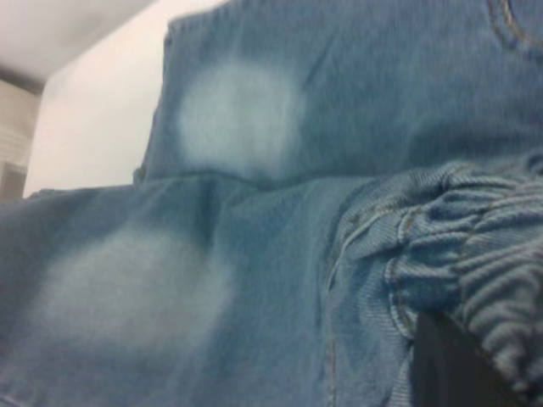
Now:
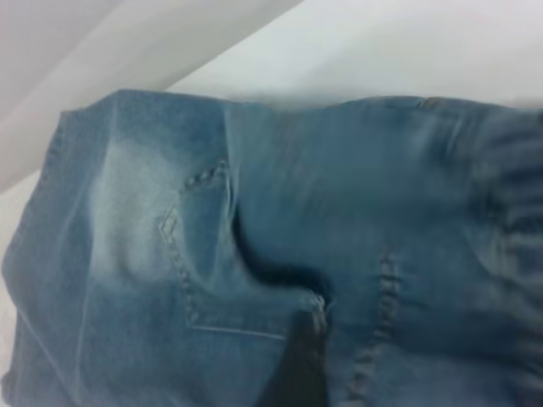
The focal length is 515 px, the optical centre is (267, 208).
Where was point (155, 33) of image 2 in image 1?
out of view
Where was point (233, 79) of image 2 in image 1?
out of view
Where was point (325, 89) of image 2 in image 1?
out of view
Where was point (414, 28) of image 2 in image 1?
out of view
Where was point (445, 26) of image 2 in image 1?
out of view
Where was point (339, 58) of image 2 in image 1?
out of view
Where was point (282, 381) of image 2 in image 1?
on the gripper
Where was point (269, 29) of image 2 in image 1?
out of view
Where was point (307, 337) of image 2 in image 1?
on the gripper
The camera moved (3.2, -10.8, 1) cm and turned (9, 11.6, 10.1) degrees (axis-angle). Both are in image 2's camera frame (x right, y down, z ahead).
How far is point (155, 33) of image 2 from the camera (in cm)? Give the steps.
Same point in image 1: out of view, so can't triangulate
Estimated depth ≈ 45.6 cm
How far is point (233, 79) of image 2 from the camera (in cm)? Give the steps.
Same point in image 1: out of view, so can't triangulate
Estimated depth ≈ 37.6 cm
